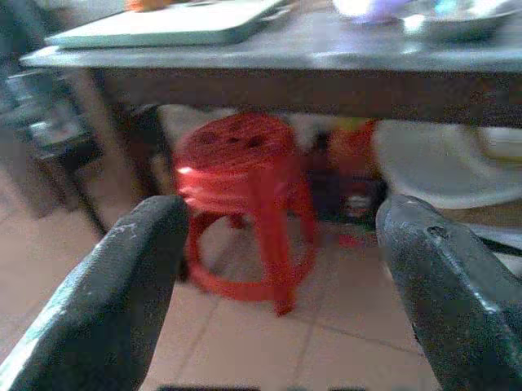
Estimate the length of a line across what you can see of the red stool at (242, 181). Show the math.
Actual size ~ 49.0 cm
Edge pixels: (233, 115), (260, 300)
Size in the image = sqrt((260 - 233)**2 + (300 - 115)**2) = 187 px
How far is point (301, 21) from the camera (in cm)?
50.9
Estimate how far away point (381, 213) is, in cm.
10.0
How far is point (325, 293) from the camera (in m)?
0.935
